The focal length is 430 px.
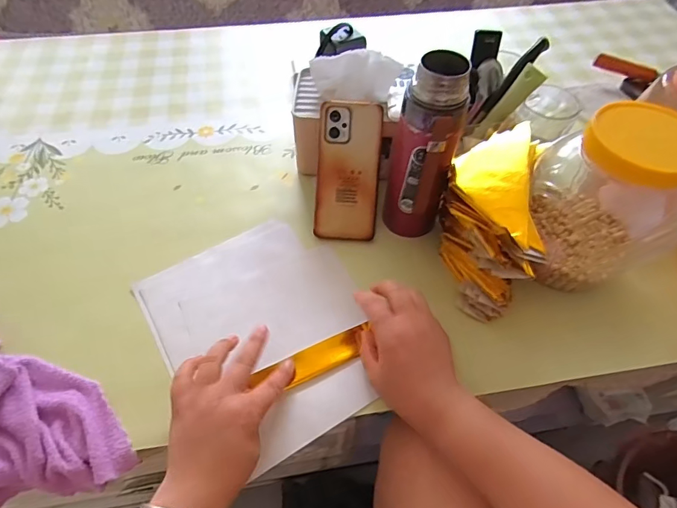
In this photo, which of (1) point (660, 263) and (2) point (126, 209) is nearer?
(1) point (660, 263)

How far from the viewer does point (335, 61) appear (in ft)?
1.776

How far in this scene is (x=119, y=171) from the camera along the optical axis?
0.605 m

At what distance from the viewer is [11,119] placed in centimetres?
66.9

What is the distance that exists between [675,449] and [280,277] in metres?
0.633

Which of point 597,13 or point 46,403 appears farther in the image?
point 597,13

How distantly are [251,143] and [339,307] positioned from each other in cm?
31.0

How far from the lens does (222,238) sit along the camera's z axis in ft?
1.829

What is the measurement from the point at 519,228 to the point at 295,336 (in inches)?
9.79

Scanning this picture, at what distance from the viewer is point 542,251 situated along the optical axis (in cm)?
41.3

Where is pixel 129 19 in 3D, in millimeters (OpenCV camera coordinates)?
(-574, -642, 1172)

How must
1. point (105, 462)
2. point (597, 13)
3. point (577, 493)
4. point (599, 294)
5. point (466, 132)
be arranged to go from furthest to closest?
point (597, 13)
point (466, 132)
point (599, 294)
point (105, 462)
point (577, 493)

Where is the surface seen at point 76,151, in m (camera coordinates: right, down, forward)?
(-0.386, -0.151, 0.628)

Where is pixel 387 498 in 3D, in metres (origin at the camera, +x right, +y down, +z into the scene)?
(0.048, 0.242, 0.429)

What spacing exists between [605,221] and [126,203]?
23.44 inches

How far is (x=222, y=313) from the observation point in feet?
1.553

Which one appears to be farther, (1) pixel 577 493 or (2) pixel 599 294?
(2) pixel 599 294

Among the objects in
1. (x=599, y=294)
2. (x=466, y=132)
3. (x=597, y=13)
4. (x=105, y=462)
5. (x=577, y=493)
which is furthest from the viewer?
(x=597, y=13)

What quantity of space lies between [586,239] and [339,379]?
326 mm

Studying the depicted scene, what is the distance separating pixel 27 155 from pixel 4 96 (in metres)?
0.172

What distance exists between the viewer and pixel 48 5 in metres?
1.127

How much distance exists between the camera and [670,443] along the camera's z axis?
0.639m

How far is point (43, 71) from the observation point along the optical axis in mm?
747
